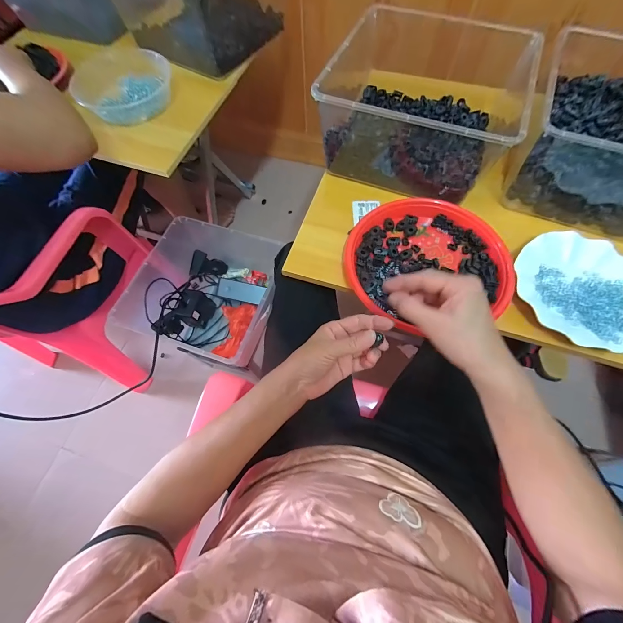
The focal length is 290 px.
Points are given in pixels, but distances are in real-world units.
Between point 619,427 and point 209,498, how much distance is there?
1.145 m

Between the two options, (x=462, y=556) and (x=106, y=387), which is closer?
(x=462, y=556)

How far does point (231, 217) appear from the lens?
1172mm

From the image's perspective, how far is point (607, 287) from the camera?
1.383 ft

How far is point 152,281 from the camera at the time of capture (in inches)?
26.77

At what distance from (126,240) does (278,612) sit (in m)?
0.723

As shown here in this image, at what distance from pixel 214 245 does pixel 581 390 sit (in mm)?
1125

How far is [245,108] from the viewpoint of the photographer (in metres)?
1.135

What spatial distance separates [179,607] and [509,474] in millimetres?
309

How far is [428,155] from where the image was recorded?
49.4cm

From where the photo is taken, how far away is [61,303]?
574 mm

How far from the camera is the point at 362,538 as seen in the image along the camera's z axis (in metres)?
0.252

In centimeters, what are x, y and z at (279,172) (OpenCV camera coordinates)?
(-13.2, -56.9, 118.8)

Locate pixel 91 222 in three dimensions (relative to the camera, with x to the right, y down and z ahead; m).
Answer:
(-0.430, -0.174, 0.565)

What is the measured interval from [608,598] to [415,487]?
0.154 m

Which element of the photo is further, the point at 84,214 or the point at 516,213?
the point at 84,214

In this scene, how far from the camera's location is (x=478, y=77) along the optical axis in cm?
82.7

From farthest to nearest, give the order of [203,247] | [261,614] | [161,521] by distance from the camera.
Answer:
[203,247] > [161,521] > [261,614]

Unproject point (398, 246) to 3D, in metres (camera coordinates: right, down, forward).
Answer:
(0.141, -0.106, 0.471)

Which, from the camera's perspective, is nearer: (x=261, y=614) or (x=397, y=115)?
(x=261, y=614)

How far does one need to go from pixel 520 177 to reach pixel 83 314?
90.3cm

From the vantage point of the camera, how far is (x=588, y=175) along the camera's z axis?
0.472m

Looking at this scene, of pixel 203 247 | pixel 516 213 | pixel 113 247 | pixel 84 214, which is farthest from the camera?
pixel 203 247
